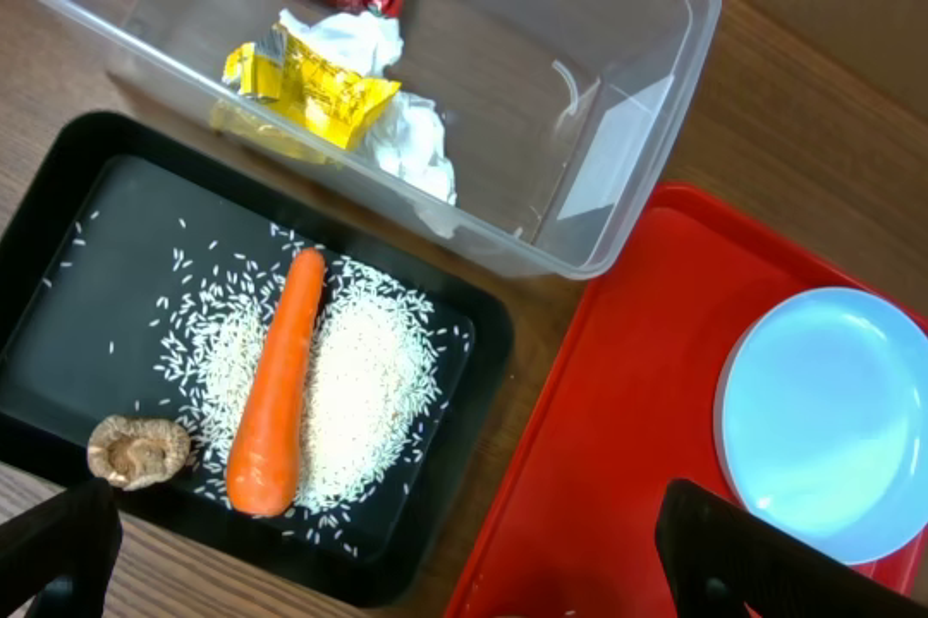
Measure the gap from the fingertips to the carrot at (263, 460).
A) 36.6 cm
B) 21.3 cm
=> B) 21.3 cm
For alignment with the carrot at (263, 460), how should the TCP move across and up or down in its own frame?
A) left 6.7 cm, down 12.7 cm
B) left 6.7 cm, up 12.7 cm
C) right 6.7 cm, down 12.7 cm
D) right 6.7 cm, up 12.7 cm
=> A) left 6.7 cm, down 12.7 cm
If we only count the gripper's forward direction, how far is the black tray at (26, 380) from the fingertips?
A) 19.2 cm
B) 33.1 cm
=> A) 19.2 cm
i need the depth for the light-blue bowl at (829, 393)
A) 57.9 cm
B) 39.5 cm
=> B) 39.5 cm
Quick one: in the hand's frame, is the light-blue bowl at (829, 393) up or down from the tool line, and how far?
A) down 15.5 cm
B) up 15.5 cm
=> A) down 15.5 cm
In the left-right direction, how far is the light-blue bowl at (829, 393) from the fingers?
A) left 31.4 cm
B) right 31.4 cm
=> B) right 31.4 cm
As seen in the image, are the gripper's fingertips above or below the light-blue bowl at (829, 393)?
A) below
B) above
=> A) below
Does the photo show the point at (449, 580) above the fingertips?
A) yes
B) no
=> B) no
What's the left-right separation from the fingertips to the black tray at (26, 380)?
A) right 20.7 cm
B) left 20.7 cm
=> B) left 20.7 cm
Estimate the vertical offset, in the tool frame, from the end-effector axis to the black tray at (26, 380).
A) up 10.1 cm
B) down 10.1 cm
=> B) down 10.1 cm
